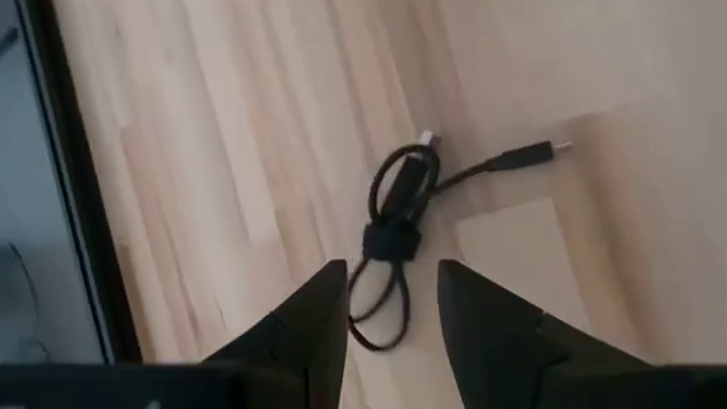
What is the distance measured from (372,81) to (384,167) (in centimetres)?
4.3

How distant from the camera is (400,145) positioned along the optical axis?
0.647ft

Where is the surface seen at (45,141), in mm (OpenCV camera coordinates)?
(-231, -46, 307)

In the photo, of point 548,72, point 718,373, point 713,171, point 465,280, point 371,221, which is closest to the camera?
point 718,373

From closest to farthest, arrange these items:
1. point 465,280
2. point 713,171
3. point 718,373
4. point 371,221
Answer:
point 718,373
point 465,280
point 713,171
point 371,221

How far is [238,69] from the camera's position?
0.24 metres

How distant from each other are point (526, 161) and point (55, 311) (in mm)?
347

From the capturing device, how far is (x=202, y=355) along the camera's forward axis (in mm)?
270

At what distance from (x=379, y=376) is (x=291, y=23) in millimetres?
184

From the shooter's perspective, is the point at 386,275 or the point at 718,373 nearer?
the point at 718,373

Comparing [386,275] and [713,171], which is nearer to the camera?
[713,171]

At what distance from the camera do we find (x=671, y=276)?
153 millimetres

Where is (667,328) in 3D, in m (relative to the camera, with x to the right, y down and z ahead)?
(0.109, 0.045, 0.154)

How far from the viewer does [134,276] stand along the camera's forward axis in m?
0.30

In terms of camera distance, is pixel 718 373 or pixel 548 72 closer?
pixel 718 373

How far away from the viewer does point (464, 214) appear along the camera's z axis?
18.6 cm

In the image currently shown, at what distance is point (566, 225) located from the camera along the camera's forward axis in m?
0.17

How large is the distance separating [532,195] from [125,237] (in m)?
0.27

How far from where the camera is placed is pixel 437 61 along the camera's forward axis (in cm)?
18.6

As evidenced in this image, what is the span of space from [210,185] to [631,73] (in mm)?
216

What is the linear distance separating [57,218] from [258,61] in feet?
0.67

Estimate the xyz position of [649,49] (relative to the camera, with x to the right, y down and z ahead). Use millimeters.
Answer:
(100, -54, 151)

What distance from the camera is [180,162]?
26.7cm
